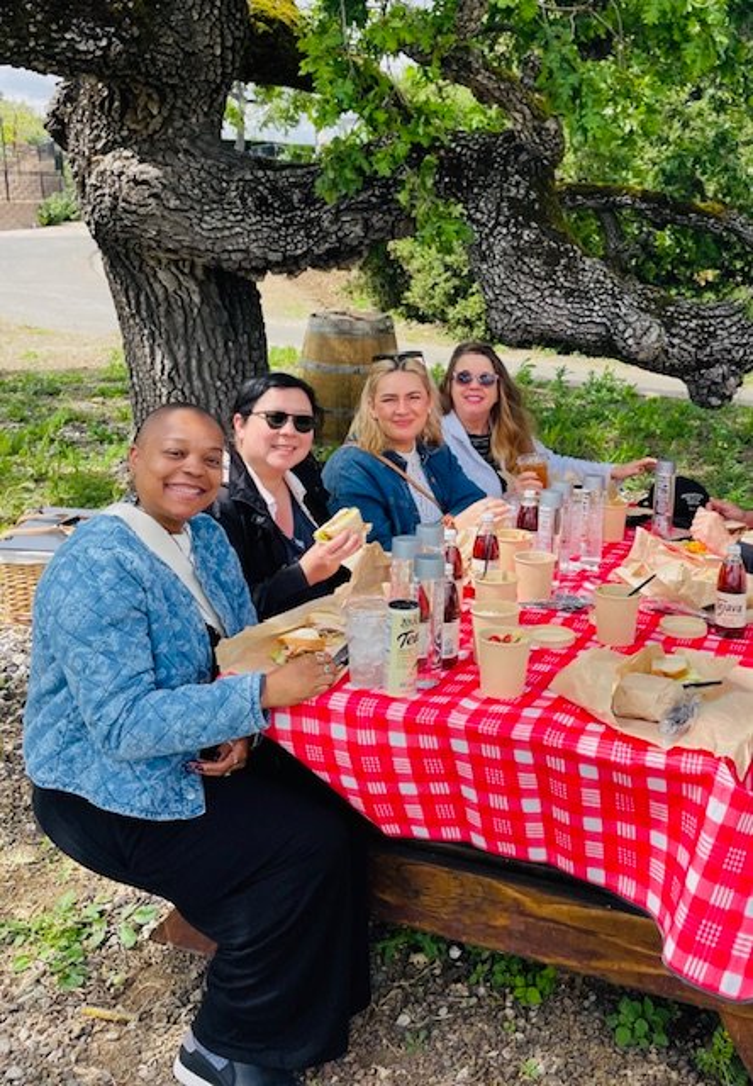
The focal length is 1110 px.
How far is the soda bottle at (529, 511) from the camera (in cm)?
389.8
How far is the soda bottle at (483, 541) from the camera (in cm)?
360.0
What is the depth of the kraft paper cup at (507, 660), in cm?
262.9
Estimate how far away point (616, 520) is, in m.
4.172
